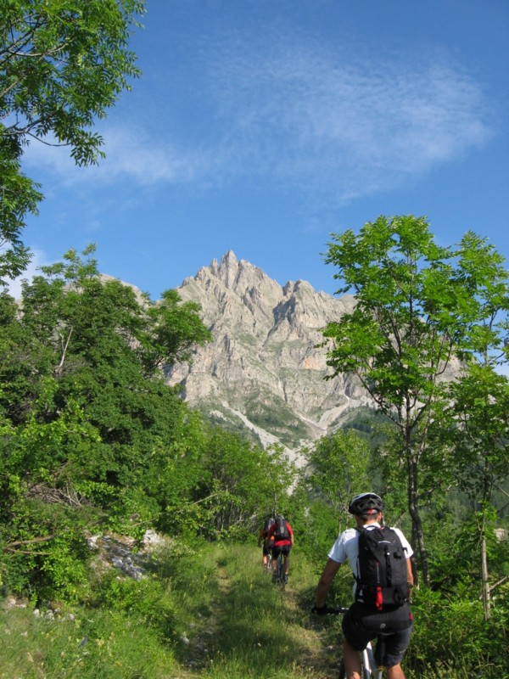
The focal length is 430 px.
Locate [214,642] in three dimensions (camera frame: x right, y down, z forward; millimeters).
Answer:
(-821, 6158, 8852)

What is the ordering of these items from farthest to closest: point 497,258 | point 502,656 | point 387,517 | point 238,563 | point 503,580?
point 387,517, point 238,563, point 497,258, point 503,580, point 502,656

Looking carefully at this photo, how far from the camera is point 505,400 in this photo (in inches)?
262

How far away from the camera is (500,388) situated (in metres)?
6.68

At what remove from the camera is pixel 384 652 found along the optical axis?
4215mm

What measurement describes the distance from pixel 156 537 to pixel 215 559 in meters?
3.38

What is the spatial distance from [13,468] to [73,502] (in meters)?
4.31

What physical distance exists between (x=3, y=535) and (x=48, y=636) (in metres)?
2.28

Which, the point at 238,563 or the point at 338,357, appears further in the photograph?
the point at 238,563

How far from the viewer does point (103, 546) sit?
15.1 meters

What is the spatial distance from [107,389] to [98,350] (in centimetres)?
231

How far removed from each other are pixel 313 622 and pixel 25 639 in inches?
237

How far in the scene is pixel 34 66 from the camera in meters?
7.03

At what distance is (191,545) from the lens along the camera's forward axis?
11836 mm

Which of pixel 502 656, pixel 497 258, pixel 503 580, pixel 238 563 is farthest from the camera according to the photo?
pixel 238 563

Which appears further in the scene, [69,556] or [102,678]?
[69,556]

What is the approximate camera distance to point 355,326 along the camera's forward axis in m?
8.62

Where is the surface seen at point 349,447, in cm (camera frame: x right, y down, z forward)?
(563, 644, 2589)

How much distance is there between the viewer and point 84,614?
320 inches

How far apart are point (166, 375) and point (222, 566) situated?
14515 millimetres

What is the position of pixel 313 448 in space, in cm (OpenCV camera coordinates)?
(412, 762, 3039)

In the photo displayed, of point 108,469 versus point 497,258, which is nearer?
point 497,258

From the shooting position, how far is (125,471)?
20688mm
